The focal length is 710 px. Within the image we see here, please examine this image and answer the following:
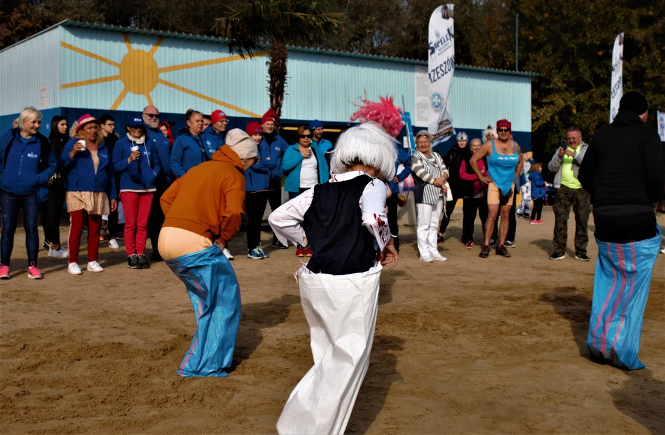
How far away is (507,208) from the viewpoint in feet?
34.1

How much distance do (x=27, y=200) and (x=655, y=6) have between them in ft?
104

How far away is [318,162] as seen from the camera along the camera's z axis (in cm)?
1063

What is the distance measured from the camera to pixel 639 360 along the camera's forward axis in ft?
17.3

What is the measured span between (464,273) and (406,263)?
1.04 metres

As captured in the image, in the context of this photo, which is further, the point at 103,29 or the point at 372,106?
the point at 103,29

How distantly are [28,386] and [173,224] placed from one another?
144cm

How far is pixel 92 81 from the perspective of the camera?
58.2 feet

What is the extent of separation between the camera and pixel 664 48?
31812mm

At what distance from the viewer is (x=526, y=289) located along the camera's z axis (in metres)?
8.17

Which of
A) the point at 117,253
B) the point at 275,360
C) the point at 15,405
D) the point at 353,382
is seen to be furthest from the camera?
the point at 117,253

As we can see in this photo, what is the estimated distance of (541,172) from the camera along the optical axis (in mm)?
17719

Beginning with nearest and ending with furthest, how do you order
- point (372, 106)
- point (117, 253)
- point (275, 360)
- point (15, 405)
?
1. point (15, 405)
2. point (275, 360)
3. point (372, 106)
4. point (117, 253)

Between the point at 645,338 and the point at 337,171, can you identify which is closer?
the point at 337,171

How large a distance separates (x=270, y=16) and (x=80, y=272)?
7981mm

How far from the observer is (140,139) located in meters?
9.22

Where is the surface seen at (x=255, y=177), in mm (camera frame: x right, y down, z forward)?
(-1096, -561, 10086)

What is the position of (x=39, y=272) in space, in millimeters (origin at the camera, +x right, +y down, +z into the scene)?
(-3515, 664, 8555)

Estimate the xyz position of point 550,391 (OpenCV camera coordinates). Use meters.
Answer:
(1.44, 1.15, 4.70)

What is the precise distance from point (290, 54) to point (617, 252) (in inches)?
668

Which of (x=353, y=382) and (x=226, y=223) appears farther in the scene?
(x=226, y=223)

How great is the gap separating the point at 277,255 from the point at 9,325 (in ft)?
15.7

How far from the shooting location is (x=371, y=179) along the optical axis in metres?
3.62
